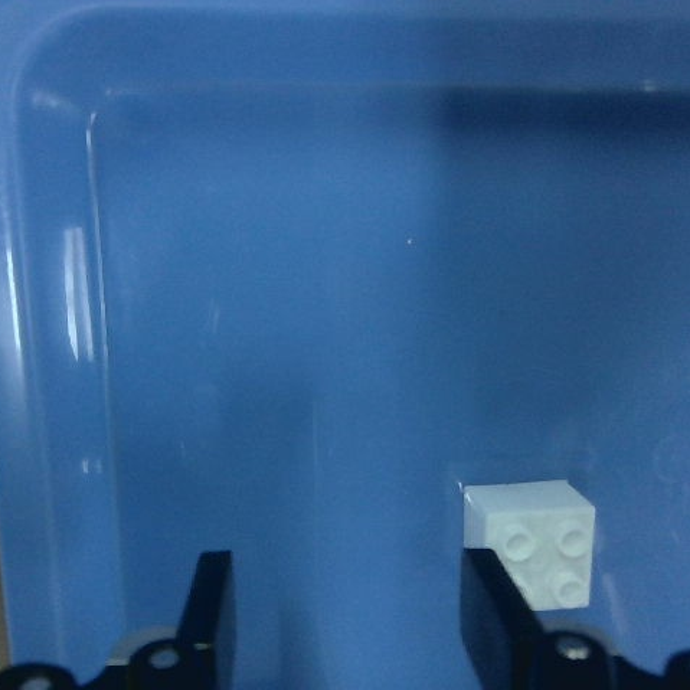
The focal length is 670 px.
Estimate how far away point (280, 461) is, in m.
0.201
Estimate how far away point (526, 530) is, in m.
0.188
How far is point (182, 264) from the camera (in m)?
0.186
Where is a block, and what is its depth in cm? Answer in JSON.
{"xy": [538, 525], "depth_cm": 18.8}
